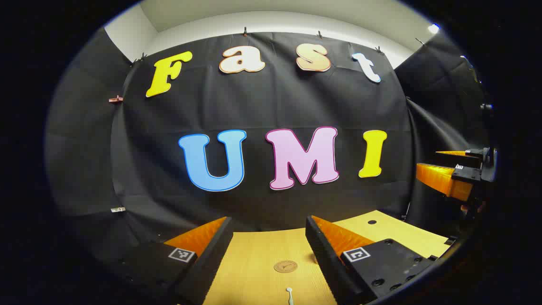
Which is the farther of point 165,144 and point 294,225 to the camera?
point 294,225

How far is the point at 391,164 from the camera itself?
0.732m

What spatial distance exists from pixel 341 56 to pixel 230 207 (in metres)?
1.198

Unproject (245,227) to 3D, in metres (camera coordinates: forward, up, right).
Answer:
(0.772, -0.497, -0.147)

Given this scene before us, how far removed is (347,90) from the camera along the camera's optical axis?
0.693 meters

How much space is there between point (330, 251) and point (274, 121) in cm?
65.3

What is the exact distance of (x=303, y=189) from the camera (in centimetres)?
72.9

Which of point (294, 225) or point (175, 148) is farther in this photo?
point (294, 225)

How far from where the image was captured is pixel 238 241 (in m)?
0.666

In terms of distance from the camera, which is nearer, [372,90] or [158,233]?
[158,233]

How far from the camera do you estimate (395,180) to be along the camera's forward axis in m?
0.747

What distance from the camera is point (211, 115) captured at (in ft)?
2.174

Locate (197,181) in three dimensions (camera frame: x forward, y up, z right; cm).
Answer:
(66.7, -16.4, -35.6)

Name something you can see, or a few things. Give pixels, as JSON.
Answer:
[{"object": "round wooden coaster", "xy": [285, 266]}, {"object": "pale toothbrush", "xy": [290, 301]}, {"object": "wooden desktop", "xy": [255, 281]}]

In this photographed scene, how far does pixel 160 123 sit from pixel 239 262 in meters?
0.859

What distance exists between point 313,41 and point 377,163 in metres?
0.935

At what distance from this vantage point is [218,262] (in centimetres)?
8.8

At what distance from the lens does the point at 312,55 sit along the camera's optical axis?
2.216 feet
